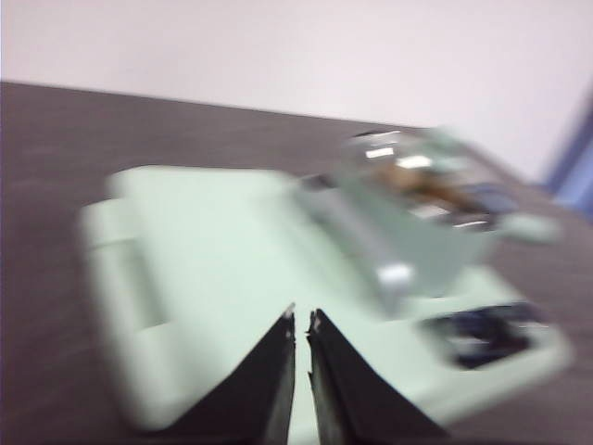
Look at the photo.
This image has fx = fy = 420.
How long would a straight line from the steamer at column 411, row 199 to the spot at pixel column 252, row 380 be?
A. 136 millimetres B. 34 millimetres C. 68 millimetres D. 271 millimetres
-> D.
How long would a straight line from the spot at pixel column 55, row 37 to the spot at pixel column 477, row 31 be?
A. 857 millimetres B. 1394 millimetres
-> A.
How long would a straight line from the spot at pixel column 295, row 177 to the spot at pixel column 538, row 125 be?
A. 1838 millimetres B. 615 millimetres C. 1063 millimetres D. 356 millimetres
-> C.
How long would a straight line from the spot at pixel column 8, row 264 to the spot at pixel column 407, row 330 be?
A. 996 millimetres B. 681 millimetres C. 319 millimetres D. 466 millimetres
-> C.
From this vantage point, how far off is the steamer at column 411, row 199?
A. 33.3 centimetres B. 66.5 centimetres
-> A.
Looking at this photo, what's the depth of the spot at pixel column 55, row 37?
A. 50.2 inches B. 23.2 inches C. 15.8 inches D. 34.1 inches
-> B.
